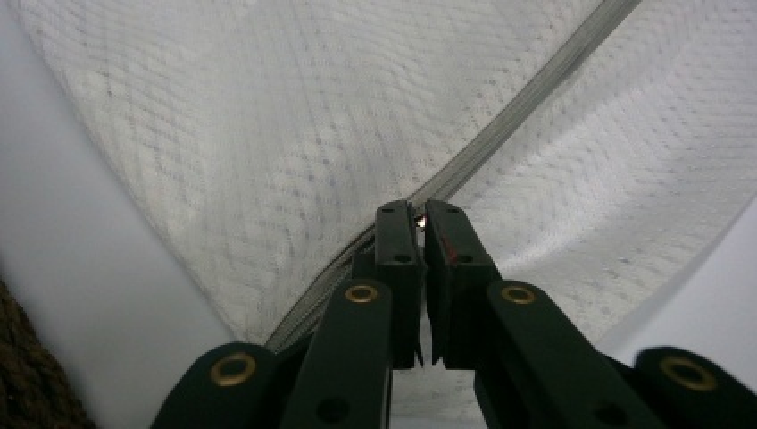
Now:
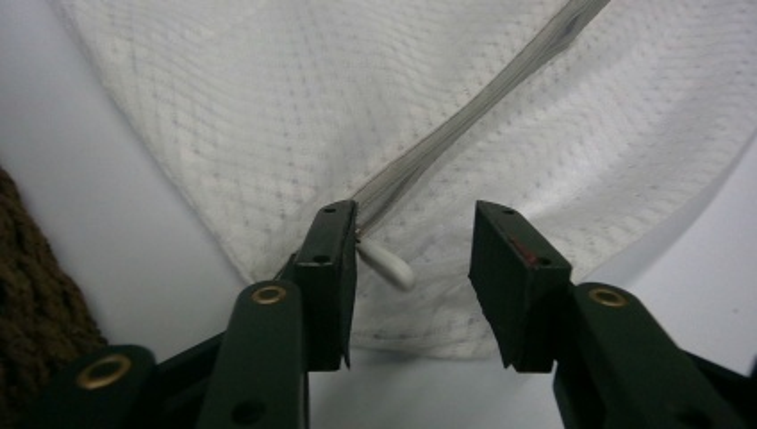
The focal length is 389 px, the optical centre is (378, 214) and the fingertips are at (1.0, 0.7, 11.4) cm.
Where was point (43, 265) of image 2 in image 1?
[18, 346]
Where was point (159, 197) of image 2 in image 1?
[146, 253]
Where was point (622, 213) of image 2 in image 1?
[633, 261]
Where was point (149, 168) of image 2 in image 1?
[134, 218]
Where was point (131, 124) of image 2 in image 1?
[109, 165]
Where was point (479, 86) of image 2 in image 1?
[488, 117]
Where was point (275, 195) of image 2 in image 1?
[267, 246]
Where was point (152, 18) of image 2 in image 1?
[129, 45]
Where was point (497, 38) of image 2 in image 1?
[507, 63]
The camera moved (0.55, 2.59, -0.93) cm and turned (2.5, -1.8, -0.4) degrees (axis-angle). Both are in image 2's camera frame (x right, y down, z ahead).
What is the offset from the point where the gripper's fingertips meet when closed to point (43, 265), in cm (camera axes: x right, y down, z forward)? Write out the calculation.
Match in image 1: (18, 346)
Lens distortion: small
With the camera's turn undone = (18, 346) rotated by (-2.5, 1.8, 0.4) degrees = (34, 359)
Parallax in y = 359 - 265 = 94 px
Pixels from centre = 359 - 214 = 145 px
Depth = (focal length * move down - pixels from centre * move ahead) / parallax = (389 * 2.59 - 145 * (-0.93)) / 94 = (1007.51 - (-134.85)) / 94 = 1142.36 / 94 = 12.2 cm
Right of the camera = (x - centre x) * depth / focal length = (43 - 378) * 12.2 / 389 = -10.5 cm
Down from the camera = (y - centre y) * depth / focal length = (265 - 214) * 12.2 / 389 = 1.6 cm
From the fingertips = (right, down, depth) - fingertips = (-10.5, 1.6, 12.2) - (1.0, 0.7, 11.4) = (-11.5, 0.9, 0.8) cm
Between the fingers? no
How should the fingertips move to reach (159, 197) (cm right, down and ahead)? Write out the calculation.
Match in image 1: (146, 253)
Lens distortion: small
With the camera's turn undone = (146, 253) rotated by (-2.5, 1.8, 0.4) degrees = (161, 268)
Parallax in y = 268 - 197 = 71 px
Pixels from centre = 268 - 214 = 54 px
Depth = (focal length * move down - pixels from centre * move ahead) / parallax = (389 * 2.59 - 54 * (-0.93)) / 71 = (1007.51 - (-50.22)) / 71 = 1057.73 / 71 = 14.9 cm
Right of the camera = (x - centre x) * depth / focal length = (159 - 378) * 14.9 / 389 = -8.4 cm
Down from the camera = (y - centre y) * depth / focal length = (197 - 214) * 14.9 / 389 = -0.7 cm
From the fingertips = (right, down, depth) - fingertips = (-8.4, -0.7, 14.9) - (1.0, 0.7, 11.4) = (-9.4, -1.4, 3.5) cm
Between the fingers? no
